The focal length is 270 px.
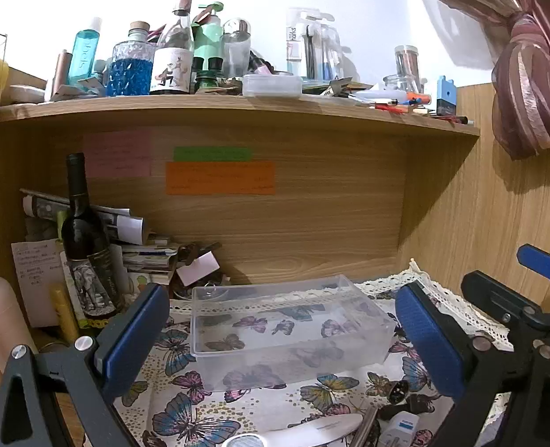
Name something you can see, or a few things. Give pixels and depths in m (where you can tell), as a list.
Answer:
- metal pen-like rod (358, 443)
- clear plastic box (291, 327)
- dark wine bottle (85, 241): 0.294 m
- shelf (238, 107): 0.275 m
- white plug adapter (400, 431)
- butterfly cloth (194, 422): 0.239 m

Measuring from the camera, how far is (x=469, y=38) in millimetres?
360

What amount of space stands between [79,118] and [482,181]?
633 mm

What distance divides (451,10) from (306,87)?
18.87 inches

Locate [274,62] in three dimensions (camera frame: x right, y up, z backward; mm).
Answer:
(-3, 323, -480)

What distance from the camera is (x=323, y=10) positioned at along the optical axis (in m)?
0.466

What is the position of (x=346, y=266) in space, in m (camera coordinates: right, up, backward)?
(0.168, -0.101, -0.620)

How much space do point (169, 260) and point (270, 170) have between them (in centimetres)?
25.3

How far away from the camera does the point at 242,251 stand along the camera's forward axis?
55.0 centimetres

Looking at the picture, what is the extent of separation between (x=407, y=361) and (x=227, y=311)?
0.312 m

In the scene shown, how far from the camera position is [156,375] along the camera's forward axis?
0.995 feet

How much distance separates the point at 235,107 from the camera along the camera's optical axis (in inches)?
10.82

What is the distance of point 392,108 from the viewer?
0.324m

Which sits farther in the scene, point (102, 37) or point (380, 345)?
point (102, 37)

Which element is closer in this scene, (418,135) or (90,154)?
(90,154)

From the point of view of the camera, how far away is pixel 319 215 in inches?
22.42

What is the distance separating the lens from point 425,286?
516mm

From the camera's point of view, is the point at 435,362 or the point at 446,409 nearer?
the point at 435,362
